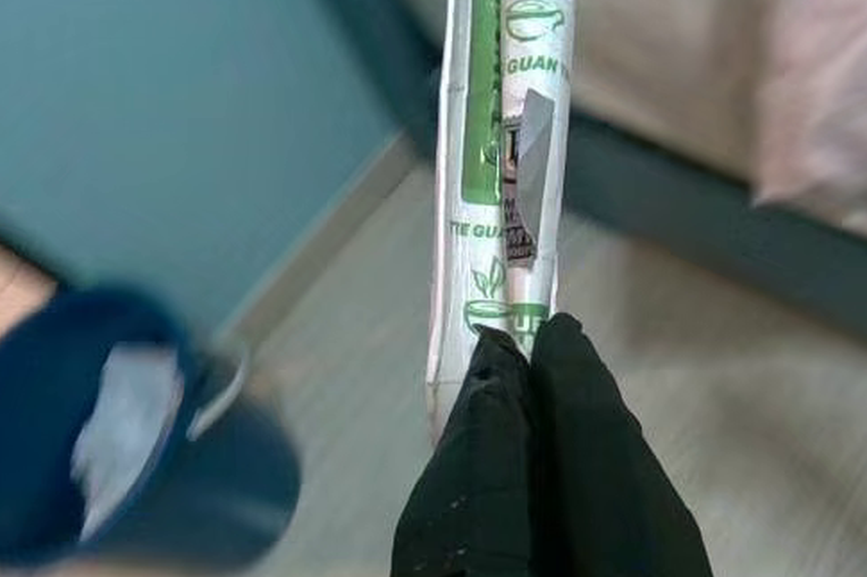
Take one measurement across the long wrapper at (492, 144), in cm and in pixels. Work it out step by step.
Actual span ≈ 2.4 cm
Opposite edges: (436, 141), (565, 148)
Span in pixels = √((565 - 436)² + (148 - 141)²) = 129 px
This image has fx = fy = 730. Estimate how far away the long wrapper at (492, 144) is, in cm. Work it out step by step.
Distance from the camera = focal length × actual span / span in pixels = 730 × 2.4 / 129 = 13.6 cm
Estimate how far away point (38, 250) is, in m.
0.769
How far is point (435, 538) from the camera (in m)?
0.067
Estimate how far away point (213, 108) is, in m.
0.837
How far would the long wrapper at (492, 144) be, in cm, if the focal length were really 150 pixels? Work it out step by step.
Distance from the camera = focal length × actual span / span in pixels = 150 × 2.4 / 129 = 2.8 cm
